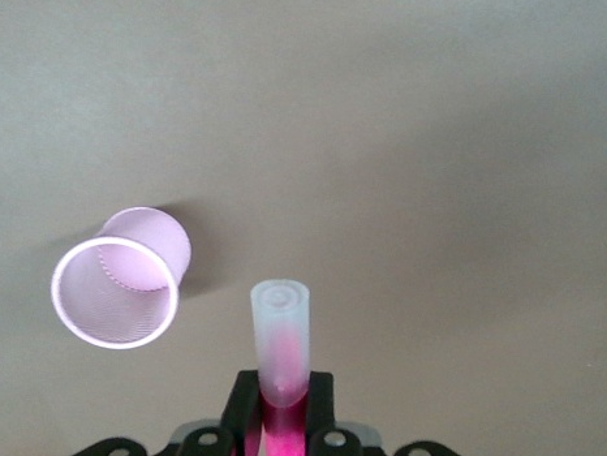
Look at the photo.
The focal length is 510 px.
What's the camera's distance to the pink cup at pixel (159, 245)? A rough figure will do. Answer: It's 39 centimeters away.
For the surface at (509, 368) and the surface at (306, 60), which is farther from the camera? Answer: The surface at (509, 368) is the more distant one.
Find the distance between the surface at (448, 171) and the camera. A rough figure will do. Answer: Roughly 47 centimeters from the viewpoint.
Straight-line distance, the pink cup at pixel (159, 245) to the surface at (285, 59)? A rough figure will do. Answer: I'd say 19 centimeters.
